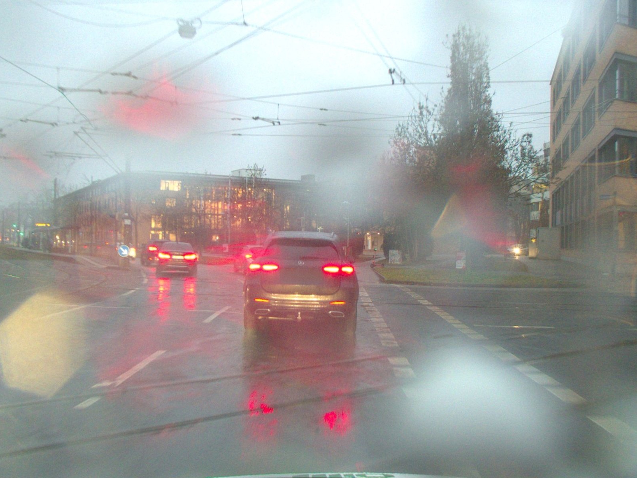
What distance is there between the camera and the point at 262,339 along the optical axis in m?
9.51

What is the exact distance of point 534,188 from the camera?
28902 millimetres

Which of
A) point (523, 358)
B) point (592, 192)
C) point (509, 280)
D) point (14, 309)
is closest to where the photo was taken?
point (523, 358)

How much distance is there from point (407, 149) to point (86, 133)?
16840 millimetres

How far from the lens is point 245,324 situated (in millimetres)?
9458

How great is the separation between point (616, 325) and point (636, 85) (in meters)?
24.0

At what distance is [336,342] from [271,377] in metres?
1.06

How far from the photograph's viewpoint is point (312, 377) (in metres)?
9.38

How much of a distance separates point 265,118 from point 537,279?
1238 centimetres

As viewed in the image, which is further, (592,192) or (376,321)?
(592,192)

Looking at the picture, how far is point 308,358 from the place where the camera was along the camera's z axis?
941cm

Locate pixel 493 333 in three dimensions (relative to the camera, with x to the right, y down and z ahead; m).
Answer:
(2.93, 1.50, 10.84)

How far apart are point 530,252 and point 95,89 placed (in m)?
50.0

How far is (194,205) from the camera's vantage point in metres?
64.7

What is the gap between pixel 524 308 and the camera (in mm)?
14853

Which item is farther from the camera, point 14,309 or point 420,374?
point 14,309

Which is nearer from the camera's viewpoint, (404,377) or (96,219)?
(404,377)

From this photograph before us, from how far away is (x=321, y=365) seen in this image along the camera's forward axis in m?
9.44

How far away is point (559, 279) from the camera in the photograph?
1043 inches

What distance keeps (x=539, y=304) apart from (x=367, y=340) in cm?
817

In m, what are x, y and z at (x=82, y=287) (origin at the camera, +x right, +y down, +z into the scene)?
(-12.46, 2.46, 33.81)

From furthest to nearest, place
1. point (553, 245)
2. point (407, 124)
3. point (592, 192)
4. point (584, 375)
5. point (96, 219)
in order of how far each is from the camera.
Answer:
point (553, 245), point (592, 192), point (96, 219), point (407, 124), point (584, 375)

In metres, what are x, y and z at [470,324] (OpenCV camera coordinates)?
(2.80, 1.49, 11.91)
